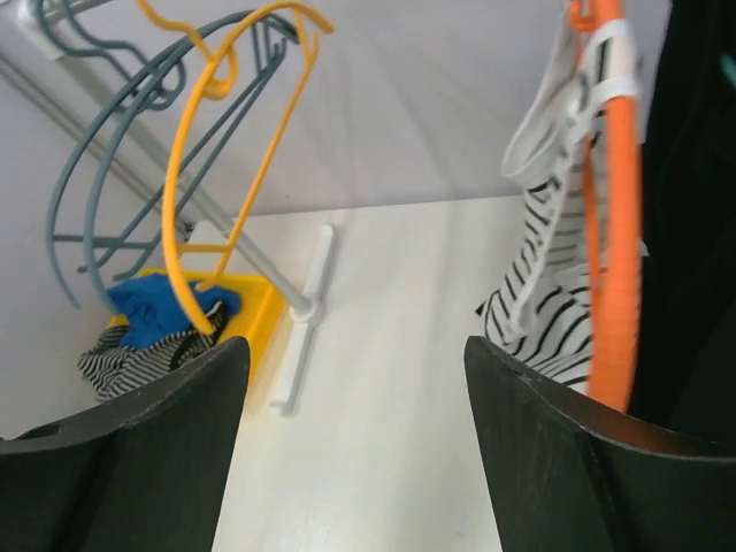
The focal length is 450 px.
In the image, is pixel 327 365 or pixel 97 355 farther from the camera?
pixel 97 355

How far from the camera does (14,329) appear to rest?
79.6 cm

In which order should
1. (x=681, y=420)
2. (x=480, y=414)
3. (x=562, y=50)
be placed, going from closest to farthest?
(x=480, y=414) < (x=562, y=50) < (x=681, y=420)

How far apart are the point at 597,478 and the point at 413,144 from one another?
727 mm

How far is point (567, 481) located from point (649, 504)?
0.022 metres

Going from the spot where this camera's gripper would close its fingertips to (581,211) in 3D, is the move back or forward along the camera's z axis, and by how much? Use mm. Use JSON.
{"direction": "forward", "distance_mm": 102}

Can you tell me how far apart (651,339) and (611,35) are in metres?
0.436

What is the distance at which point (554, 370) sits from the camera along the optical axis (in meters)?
0.325

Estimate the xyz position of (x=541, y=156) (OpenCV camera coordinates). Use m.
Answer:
(0.111, -0.079, 0.288)

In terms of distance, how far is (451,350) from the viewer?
670mm

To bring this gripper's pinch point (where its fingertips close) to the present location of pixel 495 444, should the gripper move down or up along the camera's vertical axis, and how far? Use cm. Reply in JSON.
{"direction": "down", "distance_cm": 2.2}

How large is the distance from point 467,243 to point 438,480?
377mm

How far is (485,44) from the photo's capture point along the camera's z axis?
577 mm

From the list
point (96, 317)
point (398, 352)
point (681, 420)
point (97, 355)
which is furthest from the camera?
point (96, 317)

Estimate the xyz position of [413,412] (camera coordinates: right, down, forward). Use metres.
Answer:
(0.065, 0.188, 0.640)

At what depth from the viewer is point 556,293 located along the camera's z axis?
0.962 feet

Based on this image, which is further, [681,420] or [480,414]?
[681,420]

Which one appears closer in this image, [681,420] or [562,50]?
[562,50]

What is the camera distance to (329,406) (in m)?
0.695

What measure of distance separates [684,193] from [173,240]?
0.385 m

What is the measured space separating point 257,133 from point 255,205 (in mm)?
217

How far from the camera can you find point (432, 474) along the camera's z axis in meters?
0.586

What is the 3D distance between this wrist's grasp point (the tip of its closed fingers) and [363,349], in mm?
586

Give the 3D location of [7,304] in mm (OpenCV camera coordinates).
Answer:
(-637, 43, 787)

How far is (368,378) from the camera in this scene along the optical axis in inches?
27.35

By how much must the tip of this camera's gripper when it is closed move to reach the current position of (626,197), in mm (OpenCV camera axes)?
(94, -49, 7)

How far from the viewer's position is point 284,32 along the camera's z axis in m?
0.519
